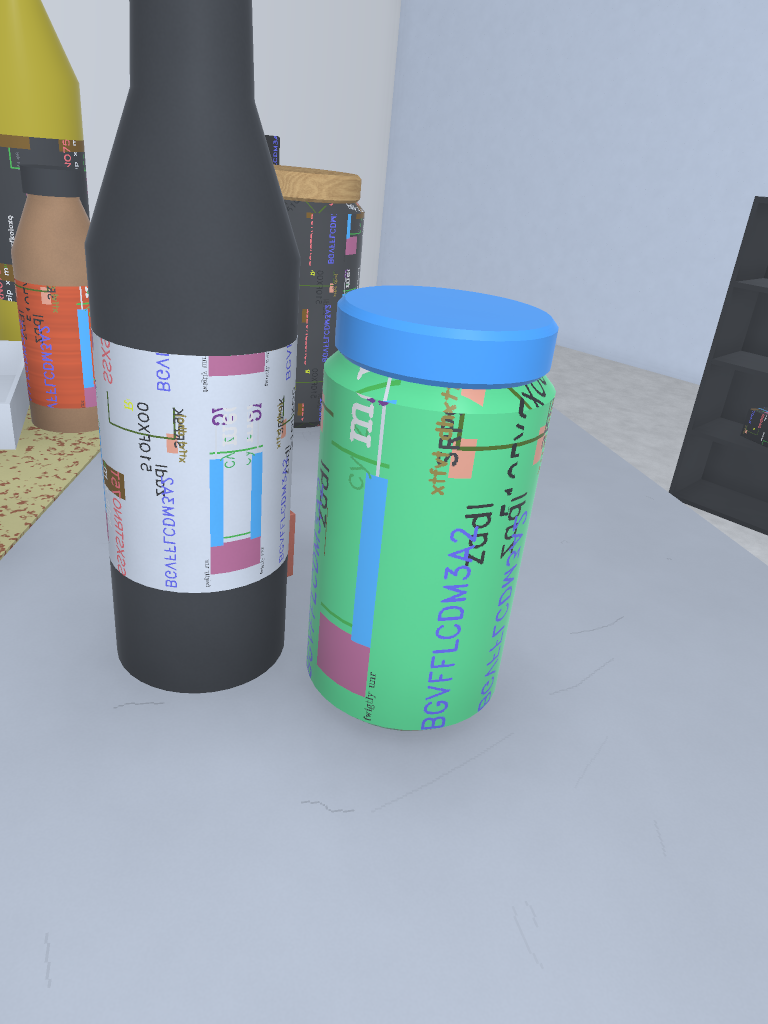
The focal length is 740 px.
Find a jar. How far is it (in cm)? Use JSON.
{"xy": [424, 498], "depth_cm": 19.8}
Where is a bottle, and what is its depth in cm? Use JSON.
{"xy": [55, 300], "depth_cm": 40.1}
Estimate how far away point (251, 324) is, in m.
0.201
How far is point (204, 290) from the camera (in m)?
0.191
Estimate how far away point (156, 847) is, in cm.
19.5
